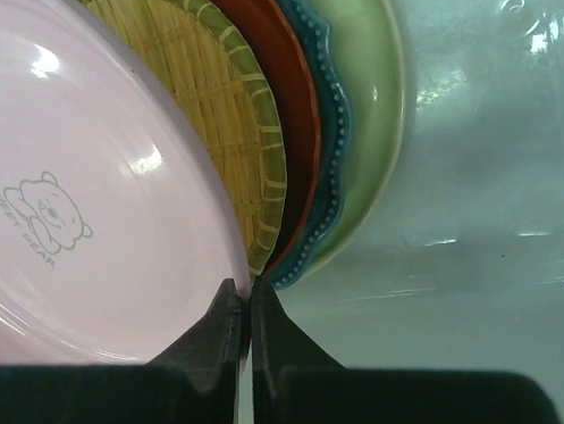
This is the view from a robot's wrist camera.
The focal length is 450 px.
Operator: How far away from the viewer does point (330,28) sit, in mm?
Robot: 183mm.
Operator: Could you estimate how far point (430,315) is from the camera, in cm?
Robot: 23.7cm.
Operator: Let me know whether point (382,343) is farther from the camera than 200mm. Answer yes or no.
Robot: Yes.
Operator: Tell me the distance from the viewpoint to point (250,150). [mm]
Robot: 197mm.
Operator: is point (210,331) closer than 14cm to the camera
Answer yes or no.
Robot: Yes.
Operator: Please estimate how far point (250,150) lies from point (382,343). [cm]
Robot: 13.5cm.
